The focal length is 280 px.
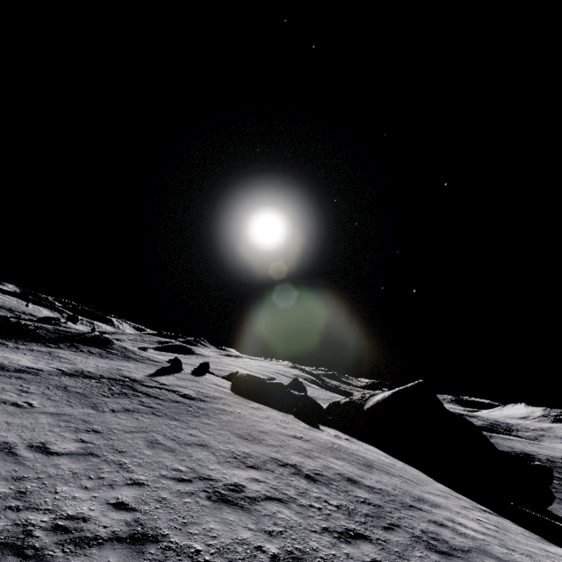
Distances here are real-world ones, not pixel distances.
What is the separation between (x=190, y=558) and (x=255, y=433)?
30.7 ft

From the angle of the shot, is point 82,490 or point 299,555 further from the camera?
point 82,490

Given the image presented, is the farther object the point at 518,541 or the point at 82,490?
the point at 518,541

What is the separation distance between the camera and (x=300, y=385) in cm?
5209

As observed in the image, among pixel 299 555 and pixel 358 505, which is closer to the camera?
pixel 299 555

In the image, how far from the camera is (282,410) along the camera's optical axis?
83.6 feet

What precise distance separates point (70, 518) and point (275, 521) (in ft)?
14.4

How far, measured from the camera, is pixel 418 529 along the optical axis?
822 cm

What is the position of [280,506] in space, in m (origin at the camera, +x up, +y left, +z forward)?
(-6.17, 0.01, 7.69)

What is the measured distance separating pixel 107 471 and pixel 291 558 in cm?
522

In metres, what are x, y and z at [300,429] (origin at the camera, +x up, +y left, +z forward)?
(-9.21, -1.22, 17.39)

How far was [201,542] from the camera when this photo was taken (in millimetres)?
5617

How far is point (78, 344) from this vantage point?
102ft

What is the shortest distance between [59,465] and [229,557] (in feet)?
17.0

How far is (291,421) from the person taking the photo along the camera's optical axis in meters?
19.0

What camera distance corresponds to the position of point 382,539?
720 centimetres

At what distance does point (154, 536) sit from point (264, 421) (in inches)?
482

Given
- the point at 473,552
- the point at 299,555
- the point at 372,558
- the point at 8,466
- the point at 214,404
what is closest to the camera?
the point at 299,555

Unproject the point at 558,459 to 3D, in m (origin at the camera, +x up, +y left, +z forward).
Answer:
(-32.63, -50.75, 51.31)

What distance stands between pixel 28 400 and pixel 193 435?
7.08 meters

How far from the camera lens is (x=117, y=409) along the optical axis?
1315 centimetres

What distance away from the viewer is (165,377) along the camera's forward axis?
24438 millimetres

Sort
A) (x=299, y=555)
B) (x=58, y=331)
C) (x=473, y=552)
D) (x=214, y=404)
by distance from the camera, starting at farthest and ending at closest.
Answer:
(x=58, y=331) > (x=214, y=404) > (x=473, y=552) > (x=299, y=555)
